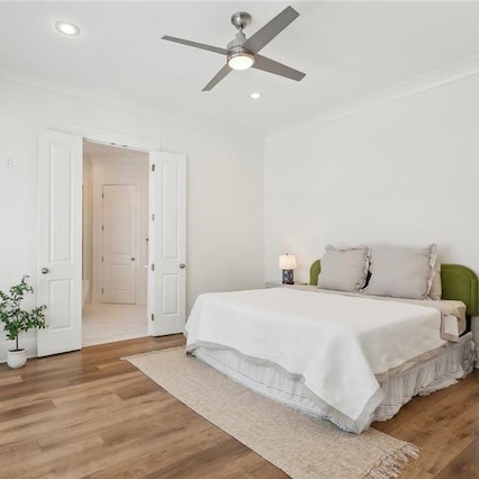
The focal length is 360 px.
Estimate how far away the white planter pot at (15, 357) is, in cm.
330.5
